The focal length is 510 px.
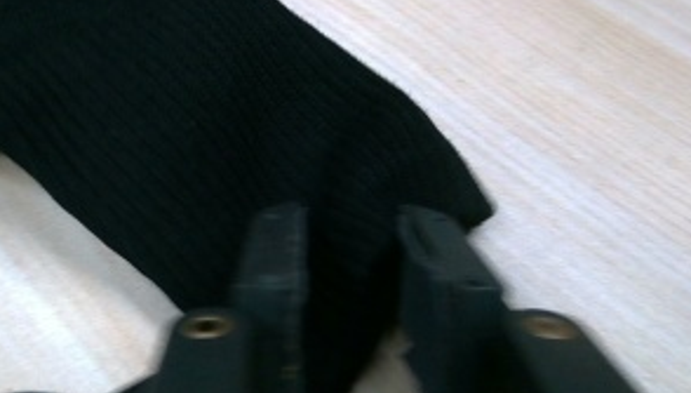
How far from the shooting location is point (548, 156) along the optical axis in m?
0.127

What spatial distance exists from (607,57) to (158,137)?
0.113 m

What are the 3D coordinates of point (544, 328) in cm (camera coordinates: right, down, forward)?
(2.6, 1.8, 7.0)

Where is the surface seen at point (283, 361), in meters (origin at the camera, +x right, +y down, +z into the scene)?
(-0.009, 0.023, 0.071)

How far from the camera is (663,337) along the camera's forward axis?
0.370 feet

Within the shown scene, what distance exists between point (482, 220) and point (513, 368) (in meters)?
0.050

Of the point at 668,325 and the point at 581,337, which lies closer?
the point at 581,337

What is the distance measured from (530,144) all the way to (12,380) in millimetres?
131

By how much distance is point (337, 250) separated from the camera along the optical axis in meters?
0.095

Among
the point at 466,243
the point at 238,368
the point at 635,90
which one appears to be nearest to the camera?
the point at 238,368

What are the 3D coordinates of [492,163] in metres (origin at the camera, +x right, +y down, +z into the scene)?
(0.035, -0.008, 0.126)

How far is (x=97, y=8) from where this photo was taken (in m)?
0.126

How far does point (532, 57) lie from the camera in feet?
0.446

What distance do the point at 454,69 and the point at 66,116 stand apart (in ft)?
0.308

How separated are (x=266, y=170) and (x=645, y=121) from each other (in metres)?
0.093

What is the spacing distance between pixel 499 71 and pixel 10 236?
0.419 ft

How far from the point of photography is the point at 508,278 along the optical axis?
11.6cm

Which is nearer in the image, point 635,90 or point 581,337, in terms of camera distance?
point 581,337

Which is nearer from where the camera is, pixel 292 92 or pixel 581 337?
pixel 581 337

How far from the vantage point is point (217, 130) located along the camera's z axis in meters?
0.109

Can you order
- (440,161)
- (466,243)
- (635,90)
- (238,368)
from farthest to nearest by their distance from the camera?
(635,90) > (440,161) > (466,243) > (238,368)

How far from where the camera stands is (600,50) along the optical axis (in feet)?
0.450

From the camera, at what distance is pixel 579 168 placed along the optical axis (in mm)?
126
